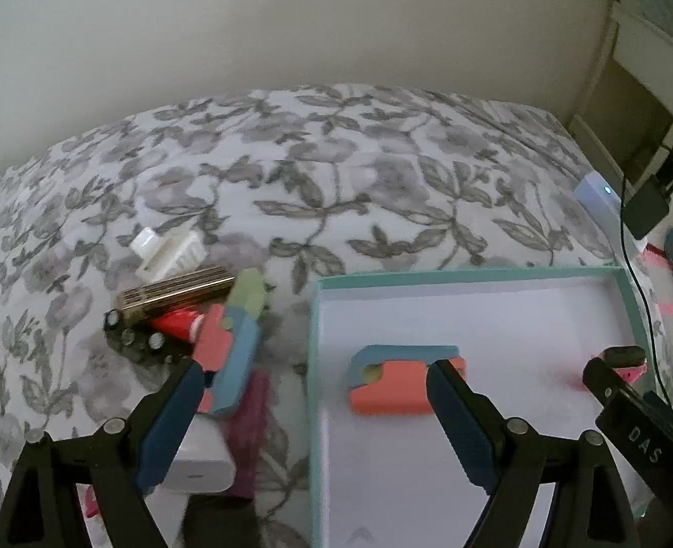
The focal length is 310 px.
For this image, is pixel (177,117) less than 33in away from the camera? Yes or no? yes
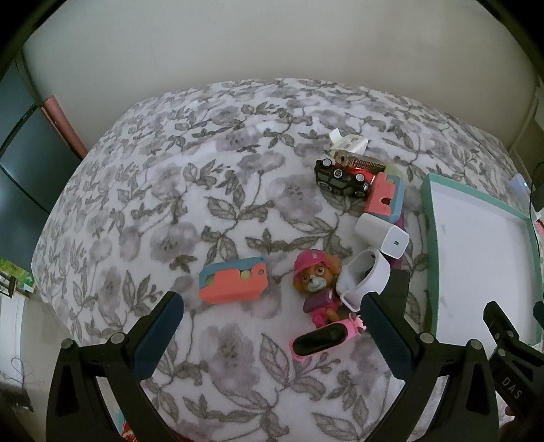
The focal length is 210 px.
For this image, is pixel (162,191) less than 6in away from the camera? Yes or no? no
